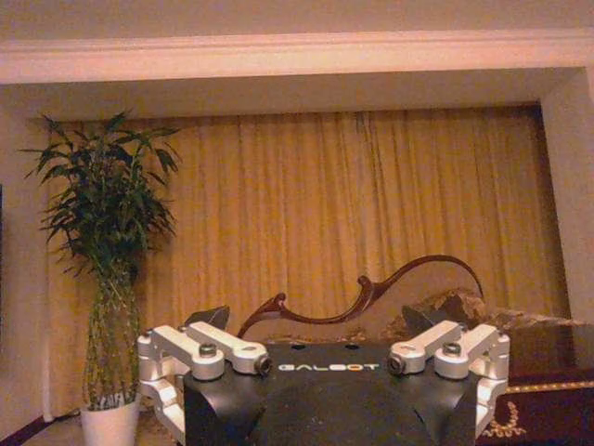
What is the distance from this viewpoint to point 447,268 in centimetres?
245.7

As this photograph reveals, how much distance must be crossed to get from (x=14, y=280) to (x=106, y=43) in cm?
168.9

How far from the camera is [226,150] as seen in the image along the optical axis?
3015 mm

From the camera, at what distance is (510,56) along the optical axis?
2.37 metres

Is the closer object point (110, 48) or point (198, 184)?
point (110, 48)

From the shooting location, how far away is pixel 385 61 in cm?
231.3

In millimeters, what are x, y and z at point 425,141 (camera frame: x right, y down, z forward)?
(1099, -736, 3145)

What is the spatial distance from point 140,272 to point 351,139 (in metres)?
2.02

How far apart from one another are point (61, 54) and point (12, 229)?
1217mm

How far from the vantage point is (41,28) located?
2071 mm

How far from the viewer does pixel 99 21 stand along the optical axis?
6.729 ft

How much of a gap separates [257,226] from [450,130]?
1.87 m

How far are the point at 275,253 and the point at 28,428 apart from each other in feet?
6.91

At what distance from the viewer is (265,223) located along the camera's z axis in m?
2.97

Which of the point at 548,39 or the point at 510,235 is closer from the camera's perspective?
the point at 548,39

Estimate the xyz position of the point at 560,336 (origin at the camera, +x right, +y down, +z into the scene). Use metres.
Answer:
(0.810, 0.340, 1.119)

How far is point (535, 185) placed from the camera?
3146 mm

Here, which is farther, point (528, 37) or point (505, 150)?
point (505, 150)

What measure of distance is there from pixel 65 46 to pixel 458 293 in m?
2.81

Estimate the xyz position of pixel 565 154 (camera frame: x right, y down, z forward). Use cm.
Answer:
(191.7, -51.7, 259.4)

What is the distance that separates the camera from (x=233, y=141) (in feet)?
9.94
